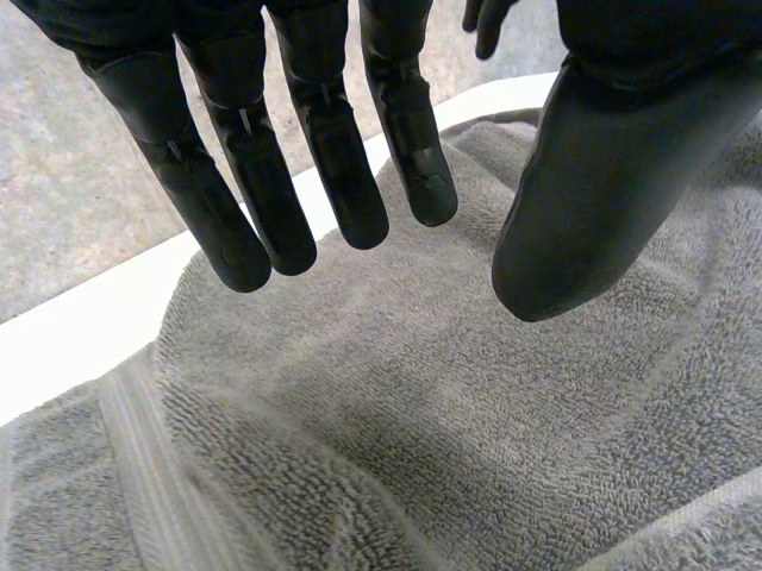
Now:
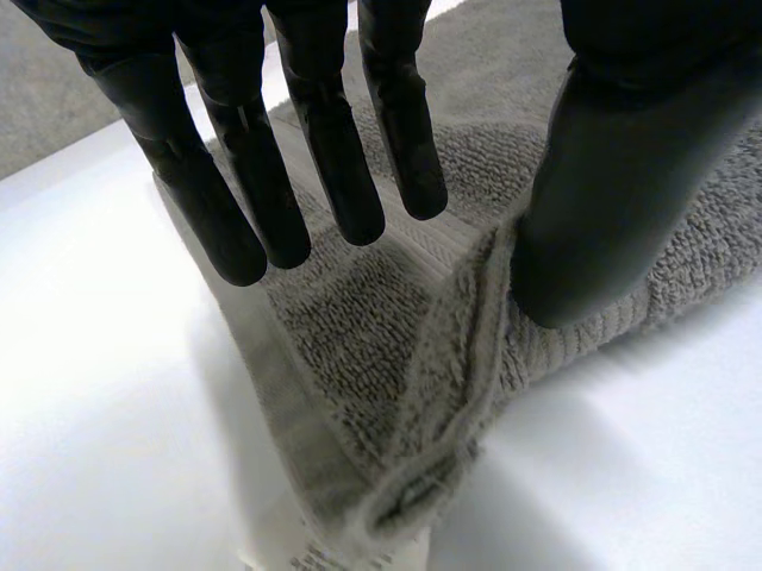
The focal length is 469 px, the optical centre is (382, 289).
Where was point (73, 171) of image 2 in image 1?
out of view
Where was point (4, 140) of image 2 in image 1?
out of view
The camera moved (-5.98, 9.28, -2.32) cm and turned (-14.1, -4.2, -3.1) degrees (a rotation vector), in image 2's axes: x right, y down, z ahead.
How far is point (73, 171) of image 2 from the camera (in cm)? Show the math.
Same point in image 1: out of view, so can't triangulate
Depth by eye ≈ 50.7 cm
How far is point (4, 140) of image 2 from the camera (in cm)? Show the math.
Same point in image 1: out of view, so can't triangulate
Depth by eye ≈ 55.7 cm
